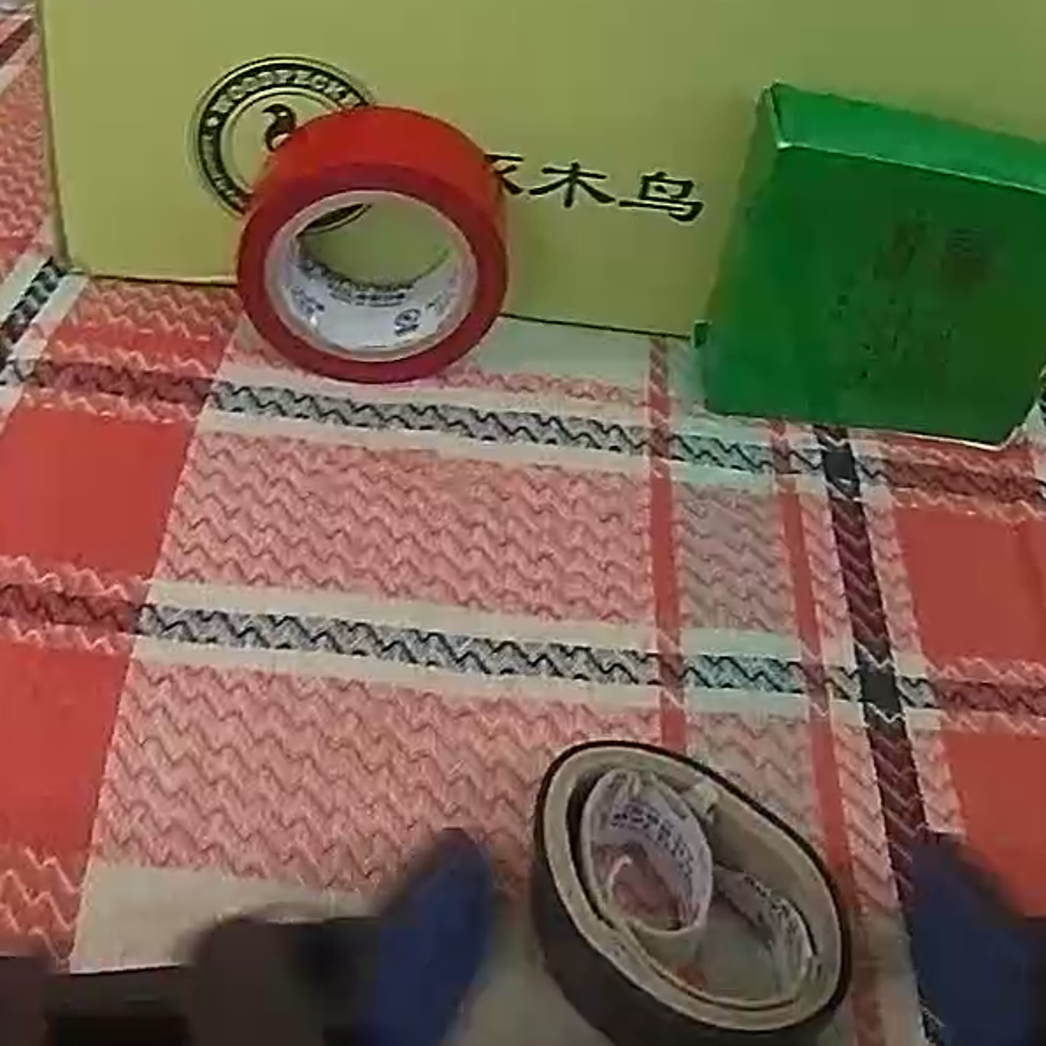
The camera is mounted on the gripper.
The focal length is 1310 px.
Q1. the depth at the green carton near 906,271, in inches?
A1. 8.4

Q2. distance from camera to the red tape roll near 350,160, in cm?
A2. 19.2

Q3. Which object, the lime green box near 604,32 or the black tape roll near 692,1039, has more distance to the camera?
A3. lime green box

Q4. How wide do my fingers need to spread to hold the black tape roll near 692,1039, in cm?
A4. 4.2

